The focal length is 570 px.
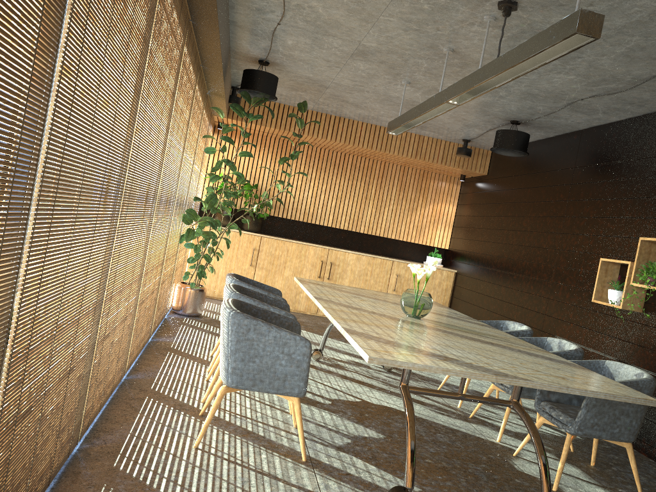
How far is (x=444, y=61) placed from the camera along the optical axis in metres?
5.87

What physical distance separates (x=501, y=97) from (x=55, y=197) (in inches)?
227

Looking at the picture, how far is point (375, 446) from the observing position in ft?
14.2

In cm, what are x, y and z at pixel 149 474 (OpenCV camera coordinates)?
(-102, 130, 324)

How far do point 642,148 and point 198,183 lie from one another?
620 cm

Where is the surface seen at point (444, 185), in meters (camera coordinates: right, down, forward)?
(2.30, -1.19, 11.19)

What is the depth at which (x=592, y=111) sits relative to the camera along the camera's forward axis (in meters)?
6.63

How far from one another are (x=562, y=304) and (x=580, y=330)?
528 millimetres

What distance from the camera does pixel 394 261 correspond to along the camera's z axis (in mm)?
10480

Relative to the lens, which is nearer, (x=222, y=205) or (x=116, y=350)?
(x=116, y=350)

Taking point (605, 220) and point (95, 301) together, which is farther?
point (605, 220)

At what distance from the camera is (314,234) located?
1103cm

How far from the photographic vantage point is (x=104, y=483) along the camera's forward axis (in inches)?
120

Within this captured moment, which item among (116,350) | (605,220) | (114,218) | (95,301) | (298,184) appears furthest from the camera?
(298,184)

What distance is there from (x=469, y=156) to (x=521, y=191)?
114cm

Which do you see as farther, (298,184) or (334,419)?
(298,184)

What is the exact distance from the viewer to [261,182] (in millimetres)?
10612

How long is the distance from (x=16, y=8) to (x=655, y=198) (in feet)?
20.2

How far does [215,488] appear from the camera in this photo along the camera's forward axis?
3222 millimetres

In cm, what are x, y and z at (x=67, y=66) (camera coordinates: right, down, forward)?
(-91, -63, 198)

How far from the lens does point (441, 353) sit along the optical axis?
3588mm

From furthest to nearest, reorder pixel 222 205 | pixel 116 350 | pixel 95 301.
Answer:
1. pixel 222 205
2. pixel 116 350
3. pixel 95 301

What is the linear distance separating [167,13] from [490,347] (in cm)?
323
